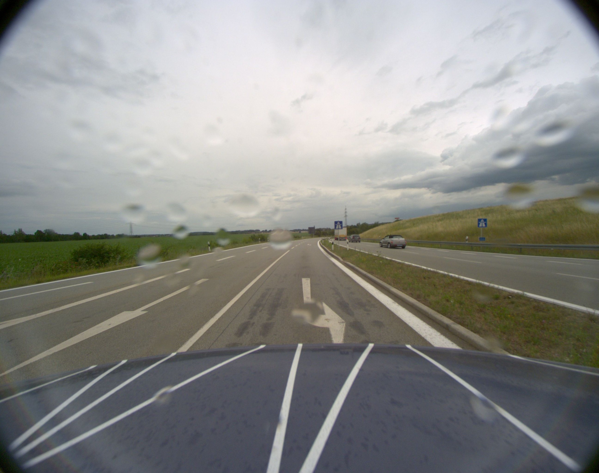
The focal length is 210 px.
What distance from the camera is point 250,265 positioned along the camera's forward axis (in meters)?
11.4

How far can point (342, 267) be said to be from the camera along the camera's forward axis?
10.5 meters

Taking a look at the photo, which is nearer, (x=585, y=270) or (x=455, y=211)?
(x=585, y=270)

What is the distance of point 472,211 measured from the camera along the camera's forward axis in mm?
46152

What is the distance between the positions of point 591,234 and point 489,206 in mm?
38838

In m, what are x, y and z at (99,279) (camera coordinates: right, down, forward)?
(-8.48, 1.73, 8.88)

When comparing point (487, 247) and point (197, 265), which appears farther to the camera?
point (487, 247)

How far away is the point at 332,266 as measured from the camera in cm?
1072

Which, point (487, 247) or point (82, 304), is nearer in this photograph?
point (82, 304)

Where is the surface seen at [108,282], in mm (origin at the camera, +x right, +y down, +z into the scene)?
(-7307, 1664, 8002)

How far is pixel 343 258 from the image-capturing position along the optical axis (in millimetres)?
13415

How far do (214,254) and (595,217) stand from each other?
36.7m

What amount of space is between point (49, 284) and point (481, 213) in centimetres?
5593

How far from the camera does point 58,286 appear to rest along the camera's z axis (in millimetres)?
7959

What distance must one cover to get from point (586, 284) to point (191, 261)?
17.5 metres

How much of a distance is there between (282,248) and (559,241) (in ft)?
79.9

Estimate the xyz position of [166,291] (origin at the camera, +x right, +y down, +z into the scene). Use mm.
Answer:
(-4025, 1571, 6331)

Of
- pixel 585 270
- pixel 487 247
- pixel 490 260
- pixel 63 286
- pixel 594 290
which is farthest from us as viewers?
pixel 487 247

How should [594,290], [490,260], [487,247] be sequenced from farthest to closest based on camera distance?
[487,247] > [490,260] > [594,290]

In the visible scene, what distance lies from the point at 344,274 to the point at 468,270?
530 cm

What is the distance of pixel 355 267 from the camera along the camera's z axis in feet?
32.9

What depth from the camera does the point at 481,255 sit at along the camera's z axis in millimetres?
15644

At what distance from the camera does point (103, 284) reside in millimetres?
7774
